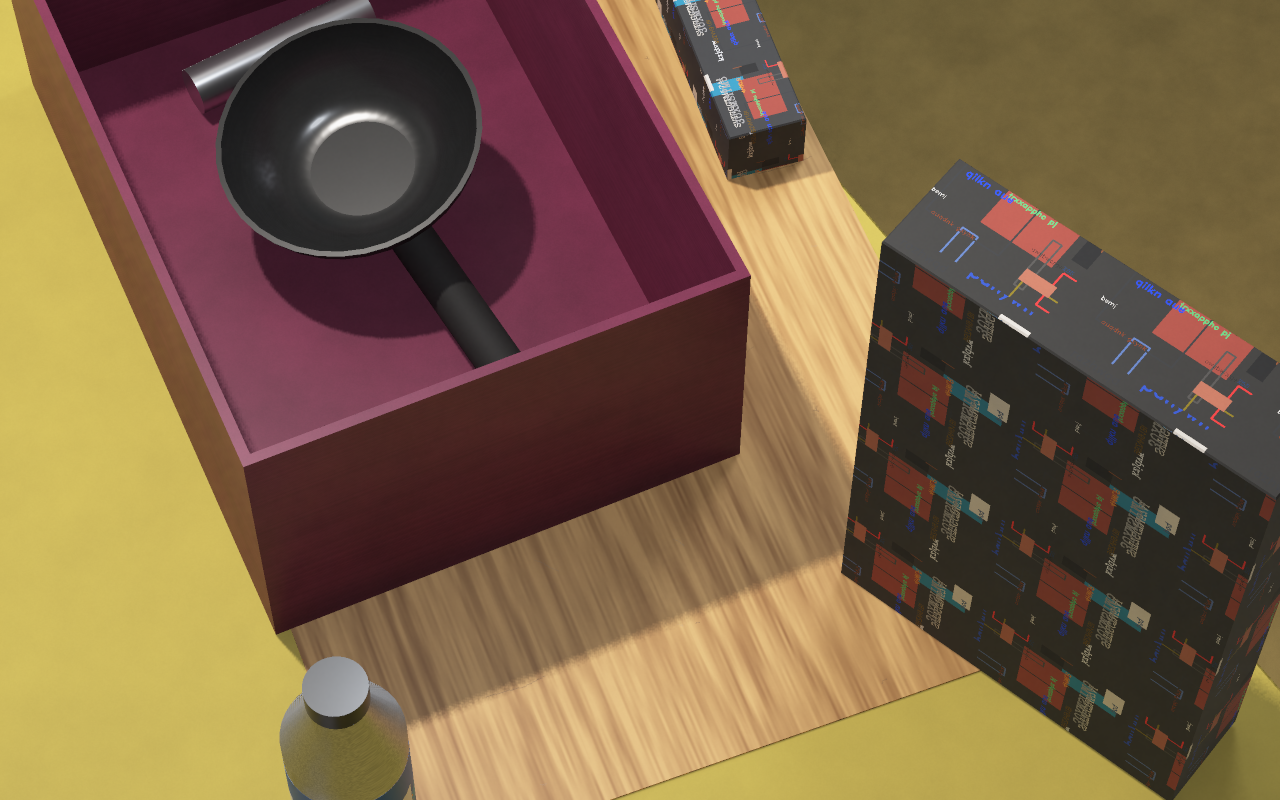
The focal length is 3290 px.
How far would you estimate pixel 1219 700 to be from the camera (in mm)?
1556

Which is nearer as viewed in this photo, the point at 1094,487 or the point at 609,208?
the point at 1094,487

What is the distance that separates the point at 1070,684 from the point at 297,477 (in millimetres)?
389

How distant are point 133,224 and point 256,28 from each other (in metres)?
0.297

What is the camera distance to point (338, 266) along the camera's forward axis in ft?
5.836

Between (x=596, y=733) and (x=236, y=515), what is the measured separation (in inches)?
8.25

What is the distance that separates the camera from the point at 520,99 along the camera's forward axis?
183.7 cm

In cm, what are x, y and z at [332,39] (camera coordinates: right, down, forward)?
(-16.6, -19.5, 177.7)

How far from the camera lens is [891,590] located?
1.661 meters

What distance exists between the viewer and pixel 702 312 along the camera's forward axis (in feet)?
5.204

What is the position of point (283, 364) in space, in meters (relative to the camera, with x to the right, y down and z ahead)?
(-0.189, -0.019, 1.746)

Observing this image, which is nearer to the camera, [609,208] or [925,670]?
[925,670]

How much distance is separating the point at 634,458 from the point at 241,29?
37.6 centimetres

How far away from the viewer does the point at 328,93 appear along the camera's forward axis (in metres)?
1.789

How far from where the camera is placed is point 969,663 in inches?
65.36

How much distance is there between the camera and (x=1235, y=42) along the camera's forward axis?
2.974 metres

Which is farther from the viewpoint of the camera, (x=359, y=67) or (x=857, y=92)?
(x=857, y=92)
